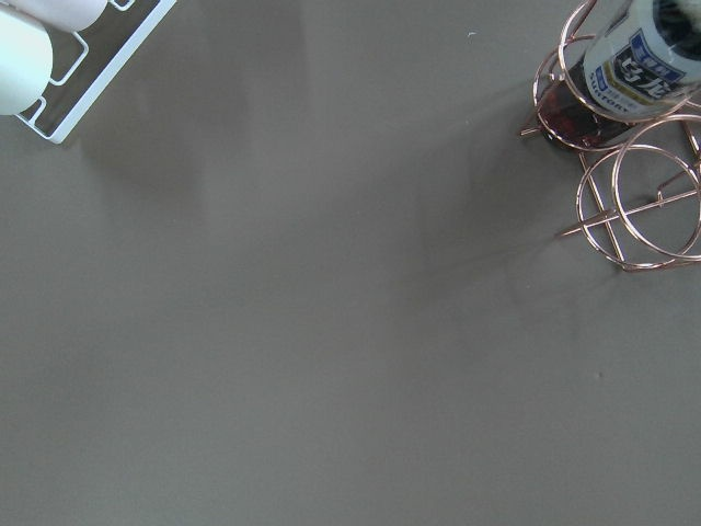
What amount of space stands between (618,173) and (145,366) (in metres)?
0.420

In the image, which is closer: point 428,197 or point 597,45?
point 597,45

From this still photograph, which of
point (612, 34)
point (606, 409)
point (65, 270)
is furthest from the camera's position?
point (65, 270)

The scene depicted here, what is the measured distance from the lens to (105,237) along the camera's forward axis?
1.431 feet

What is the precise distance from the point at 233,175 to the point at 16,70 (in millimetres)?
166

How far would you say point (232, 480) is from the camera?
0.412 m

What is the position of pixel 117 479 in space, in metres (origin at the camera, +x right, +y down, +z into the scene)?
(-0.192, 0.175, 0.418)

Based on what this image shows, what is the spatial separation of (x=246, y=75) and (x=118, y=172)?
13.9cm

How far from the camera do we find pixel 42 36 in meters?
0.357

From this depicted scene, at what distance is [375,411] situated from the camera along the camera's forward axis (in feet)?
1.343

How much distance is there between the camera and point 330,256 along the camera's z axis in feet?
1.386

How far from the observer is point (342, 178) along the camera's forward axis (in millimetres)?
428

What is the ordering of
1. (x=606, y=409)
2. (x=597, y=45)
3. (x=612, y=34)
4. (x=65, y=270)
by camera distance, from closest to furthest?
(x=612, y=34) < (x=597, y=45) < (x=606, y=409) < (x=65, y=270)

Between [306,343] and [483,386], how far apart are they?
0.480 ft

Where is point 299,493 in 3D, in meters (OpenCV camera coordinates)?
(-0.041, 0.182, 0.407)

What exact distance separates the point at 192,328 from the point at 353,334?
134 mm

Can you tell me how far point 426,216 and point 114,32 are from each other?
317 millimetres

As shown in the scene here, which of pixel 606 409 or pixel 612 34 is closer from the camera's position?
pixel 612 34

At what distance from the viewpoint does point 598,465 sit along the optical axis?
39.5cm

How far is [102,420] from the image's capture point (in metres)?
0.423

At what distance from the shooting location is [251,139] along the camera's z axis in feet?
1.429

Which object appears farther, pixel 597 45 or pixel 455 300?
pixel 455 300

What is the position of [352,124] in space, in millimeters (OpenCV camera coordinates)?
(1, -120, 431)
